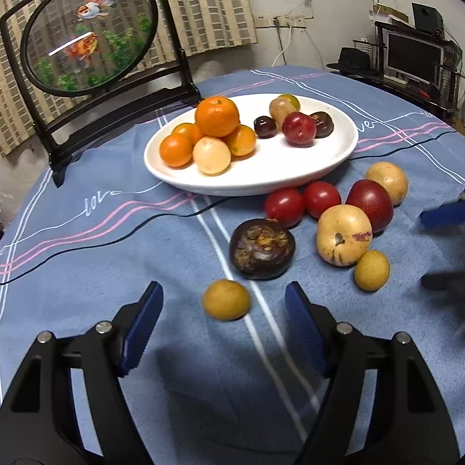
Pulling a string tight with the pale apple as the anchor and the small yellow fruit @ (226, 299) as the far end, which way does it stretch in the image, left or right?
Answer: left
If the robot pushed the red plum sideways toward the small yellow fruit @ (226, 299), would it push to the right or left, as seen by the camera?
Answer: left
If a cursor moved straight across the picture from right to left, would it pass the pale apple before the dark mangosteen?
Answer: yes
